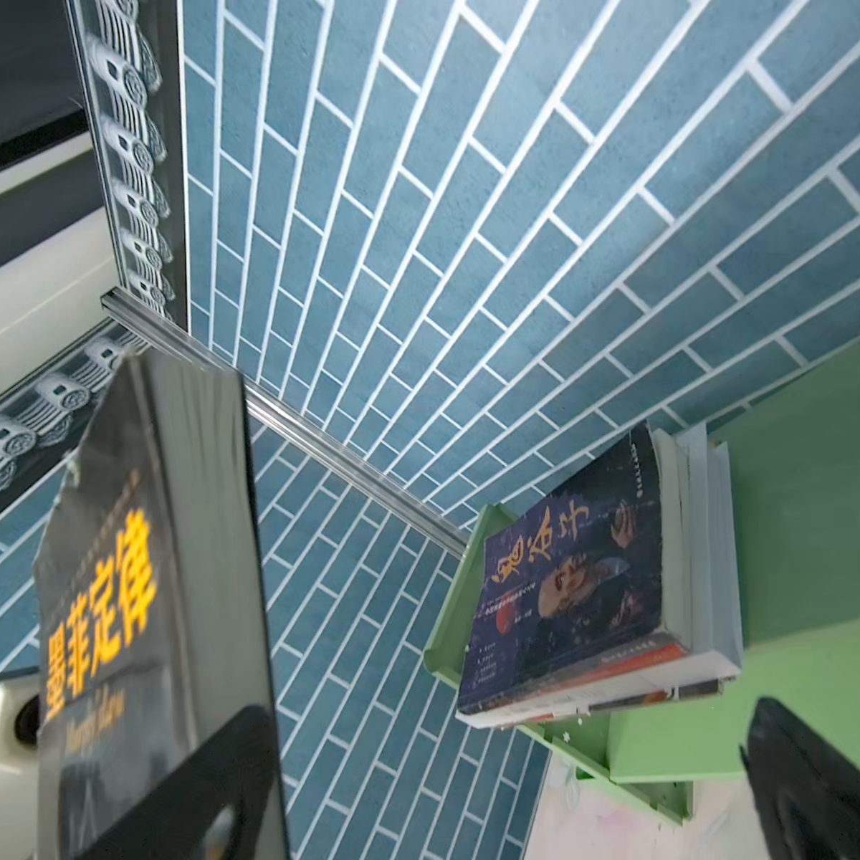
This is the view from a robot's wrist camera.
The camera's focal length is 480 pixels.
### Is the purple cover at [573, 565] neither left of the centre nor in the exact middle of the photo? Return JSON.
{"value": "yes"}

### Which way should the gripper drift, left or right, to steer clear of the black book at [148, 560]? Return JSON.
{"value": "right"}

